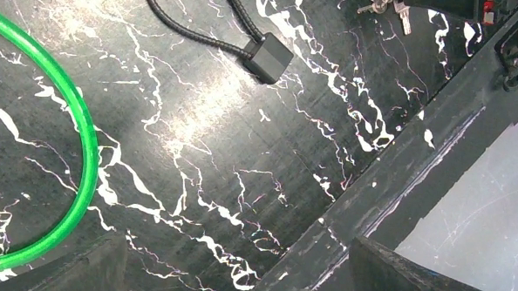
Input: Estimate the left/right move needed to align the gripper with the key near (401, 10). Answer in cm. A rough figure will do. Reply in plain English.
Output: Seen from the wrist camera, the key near (401, 10) is offset from the fingertips by 17 cm right.
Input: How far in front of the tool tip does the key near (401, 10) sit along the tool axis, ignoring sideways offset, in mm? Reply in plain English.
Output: Along the gripper's pointing direction, the key near (401, 10) lies ahead of the fingertips by 311 mm.
